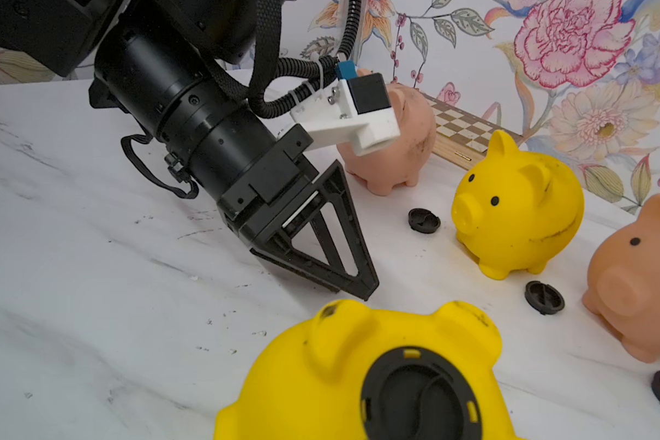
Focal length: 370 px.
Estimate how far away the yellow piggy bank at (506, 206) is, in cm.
32.1
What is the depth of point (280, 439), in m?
0.096
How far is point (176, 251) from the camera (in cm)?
31.0
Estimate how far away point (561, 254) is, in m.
0.411
